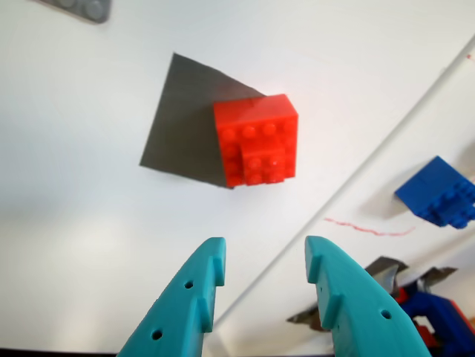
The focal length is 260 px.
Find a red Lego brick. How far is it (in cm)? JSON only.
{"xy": [256, 128], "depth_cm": 9.2}
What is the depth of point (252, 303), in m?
0.209
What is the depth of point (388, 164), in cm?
14.2
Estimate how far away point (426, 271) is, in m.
0.235
